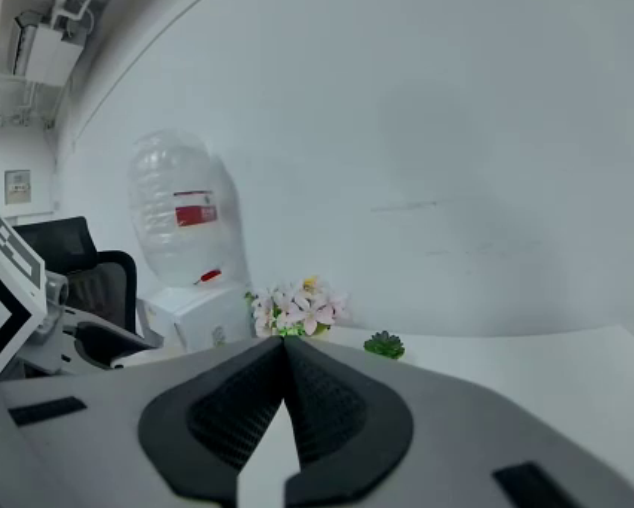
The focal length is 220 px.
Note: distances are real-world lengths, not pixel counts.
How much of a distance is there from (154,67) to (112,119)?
677mm

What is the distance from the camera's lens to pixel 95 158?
1.281m

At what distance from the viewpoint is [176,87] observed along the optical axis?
2.420 feet

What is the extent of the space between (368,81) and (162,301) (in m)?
0.848

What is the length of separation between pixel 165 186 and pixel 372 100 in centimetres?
62.2

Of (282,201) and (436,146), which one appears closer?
(436,146)

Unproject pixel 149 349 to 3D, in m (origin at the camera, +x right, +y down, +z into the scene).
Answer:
(-0.165, 0.103, 0.185)

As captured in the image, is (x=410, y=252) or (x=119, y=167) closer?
(x=410, y=252)

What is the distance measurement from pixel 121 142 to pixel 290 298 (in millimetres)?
1586

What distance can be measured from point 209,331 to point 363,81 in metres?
0.834

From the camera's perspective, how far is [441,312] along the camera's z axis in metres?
0.551

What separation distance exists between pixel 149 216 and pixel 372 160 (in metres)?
0.649

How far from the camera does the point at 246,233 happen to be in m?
0.737

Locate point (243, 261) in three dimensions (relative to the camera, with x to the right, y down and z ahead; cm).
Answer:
(-26.0, 3.0, 77.1)

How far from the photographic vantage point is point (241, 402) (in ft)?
0.248

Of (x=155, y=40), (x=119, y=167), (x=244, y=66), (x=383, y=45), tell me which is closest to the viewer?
(x=383, y=45)

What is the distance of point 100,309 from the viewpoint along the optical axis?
535 millimetres

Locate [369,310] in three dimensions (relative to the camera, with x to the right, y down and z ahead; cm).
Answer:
(14.7, 15.7, 62.6)

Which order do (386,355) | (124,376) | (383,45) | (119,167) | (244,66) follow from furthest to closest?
(119,167) → (244,66) → (383,45) → (386,355) → (124,376)

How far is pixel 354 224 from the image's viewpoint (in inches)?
23.18

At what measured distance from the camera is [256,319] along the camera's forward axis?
0.443m

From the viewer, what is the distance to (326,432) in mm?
77
